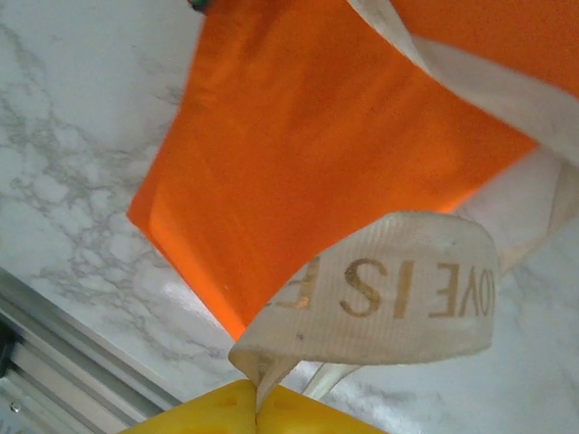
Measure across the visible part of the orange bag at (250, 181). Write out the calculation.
Physical span ≈ 19.0 cm
Edge pixels: (166, 255), (398, 53)
Span in the image = sqrt((398 - 166)^2 + (255 - 53)^2) = 308 px
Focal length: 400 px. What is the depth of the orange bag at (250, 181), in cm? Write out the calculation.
Distance = focal length * physical span / span in the image = 400 * 19.0 / 308 = 24.7 cm
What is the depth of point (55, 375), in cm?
37.3
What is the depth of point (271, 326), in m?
0.080
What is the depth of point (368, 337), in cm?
7.9
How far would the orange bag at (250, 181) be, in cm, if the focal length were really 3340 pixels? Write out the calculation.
Distance = focal length * physical span / span in the image = 3340 * 19.0 / 308 = 206.0 cm
